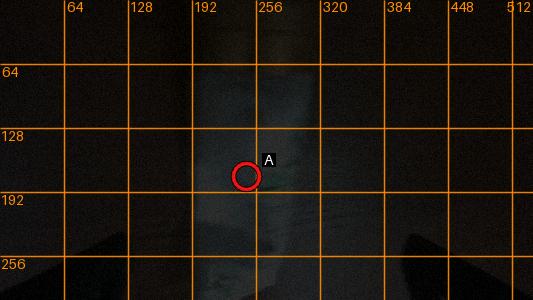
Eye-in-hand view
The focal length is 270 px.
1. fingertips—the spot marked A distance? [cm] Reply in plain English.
The spot marked A is located 9.0 cm from the end effector's fingertips.
